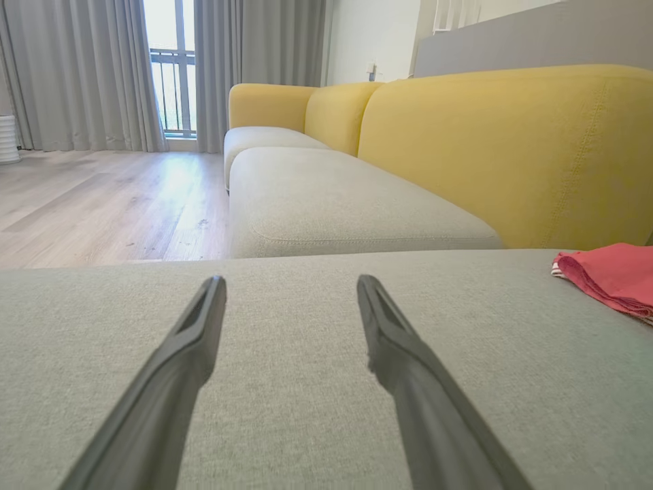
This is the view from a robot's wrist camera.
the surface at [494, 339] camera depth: 0.3 m
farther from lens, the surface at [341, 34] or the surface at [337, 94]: The surface at [341, 34]
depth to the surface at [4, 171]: 2.1 m
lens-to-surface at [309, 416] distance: 0.2 m
